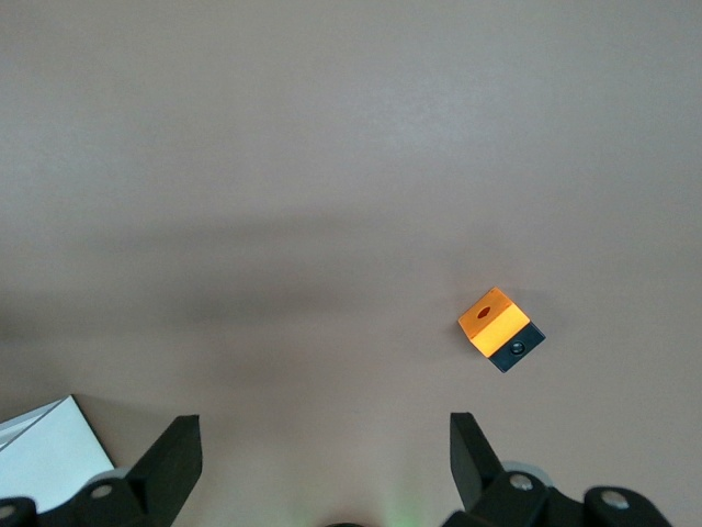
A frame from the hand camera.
| est. distance the surface at (74, 148) to the surface at (170, 62) | 17.3 cm |
| spatial distance the surface at (151, 428) to the surface at (525, 470) | 67.4 cm |
| the surface at (392, 209) distance from lens | 56.3 cm |
| foreground pick, the surface at (151, 428) vs the surface at (74, 148) | the surface at (74, 148) |
| the surface at (525, 470) distance to camera | 11.2 cm |
| the surface at (464, 381) to the surface at (392, 209) dist | 27.5 cm |
| the surface at (464, 381) depth value | 62.2 cm |
| the surface at (285, 408) z-depth | 63.8 cm |
